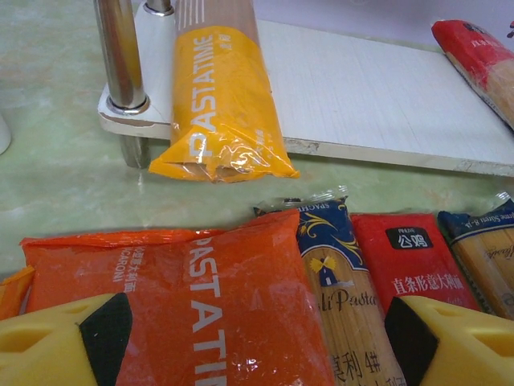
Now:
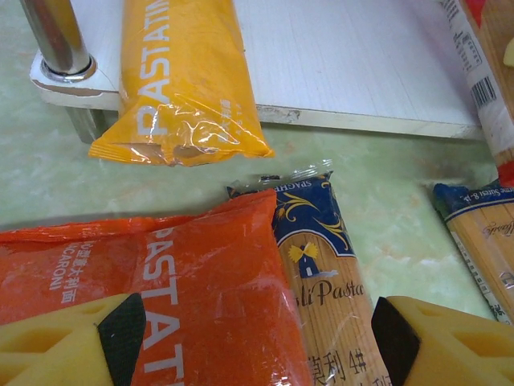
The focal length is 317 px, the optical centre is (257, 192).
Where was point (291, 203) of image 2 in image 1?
[311, 221]
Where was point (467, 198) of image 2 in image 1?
[468, 224]
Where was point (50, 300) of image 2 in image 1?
[114, 290]
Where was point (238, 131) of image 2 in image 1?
[269, 155]
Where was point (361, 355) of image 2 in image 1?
[375, 356]
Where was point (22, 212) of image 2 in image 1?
[77, 223]
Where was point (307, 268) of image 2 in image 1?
[327, 278]
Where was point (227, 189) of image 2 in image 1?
[254, 209]
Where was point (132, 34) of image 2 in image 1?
[183, 77]
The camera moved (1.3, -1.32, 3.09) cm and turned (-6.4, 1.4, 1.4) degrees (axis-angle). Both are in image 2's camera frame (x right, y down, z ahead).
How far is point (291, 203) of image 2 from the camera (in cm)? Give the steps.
In image 1: (311, 221)
Lens distortion: small
Without the rotation = (311, 221) rotated by (6.4, -1.4, -1.4) degrees = (303, 184)
Shift in y = 184 − 203 = -19 px
Pixels from centre = 184 − 192 = -8 px
Depth = (focal length × move down − pixels from centre × move ahead) ÷ shift = (317 × (-1.32) − (-8) × 3.09) ÷ (-19) = (-418.44 − (-24.72)) ÷ (-19) = -393.72 ÷ (-19) = 20.7 cm
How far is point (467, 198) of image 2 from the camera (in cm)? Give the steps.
In image 1: (468, 224)
Lens distortion: small
Without the rotation = (468, 224) rotated by (6.4, -1.4, -1.4) degrees = (456, 183)
Shift in y = 183 − 198 = -15 px
Pixels from centre = 183 − 192 = -9 px
Depth = (focal length × move down − pixels from centre × move ahead) ÷ shift = (317 × (-1.32) − (-9) × 3.09) ÷ (-15) = (-418.44 − (-27.81)) ÷ (-15) = -390.63 ÷ (-15) = 26.0 cm
